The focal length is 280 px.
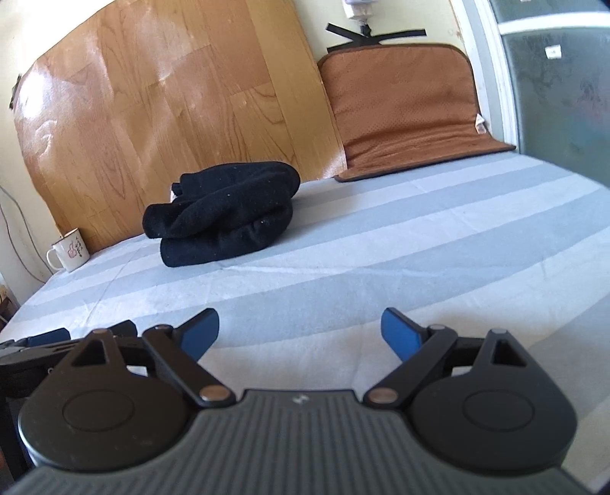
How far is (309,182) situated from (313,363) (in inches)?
16.01

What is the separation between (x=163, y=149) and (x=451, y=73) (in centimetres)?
61.7

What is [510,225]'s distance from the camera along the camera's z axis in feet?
0.68

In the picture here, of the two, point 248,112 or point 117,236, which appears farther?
point 117,236

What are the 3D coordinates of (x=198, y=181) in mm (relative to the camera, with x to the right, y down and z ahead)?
(-144, -93, 384)

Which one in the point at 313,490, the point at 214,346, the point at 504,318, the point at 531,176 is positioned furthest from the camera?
the point at 531,176

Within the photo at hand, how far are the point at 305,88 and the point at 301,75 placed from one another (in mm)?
26

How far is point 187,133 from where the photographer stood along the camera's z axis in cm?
49.4

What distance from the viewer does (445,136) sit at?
1.615ft

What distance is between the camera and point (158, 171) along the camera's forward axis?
0.52 meters

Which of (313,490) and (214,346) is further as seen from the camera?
(214,346)

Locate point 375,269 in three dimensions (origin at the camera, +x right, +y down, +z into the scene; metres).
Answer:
(0.061, 0.018, 0.220)

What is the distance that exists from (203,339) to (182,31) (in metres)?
0.56

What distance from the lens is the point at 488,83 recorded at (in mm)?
432

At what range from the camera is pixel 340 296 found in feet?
0.67

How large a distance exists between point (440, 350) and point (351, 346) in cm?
9.5

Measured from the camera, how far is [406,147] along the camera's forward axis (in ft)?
1.66

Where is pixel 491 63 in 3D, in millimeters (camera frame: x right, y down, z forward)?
(398, -379, 396)

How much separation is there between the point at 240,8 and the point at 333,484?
601mm

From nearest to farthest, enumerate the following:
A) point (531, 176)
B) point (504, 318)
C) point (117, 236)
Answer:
point (504, 318), point (531, 176), point (117, 236)

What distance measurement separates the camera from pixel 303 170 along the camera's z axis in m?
0.54

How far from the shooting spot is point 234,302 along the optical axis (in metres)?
0.23

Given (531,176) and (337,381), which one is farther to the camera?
(531,176)
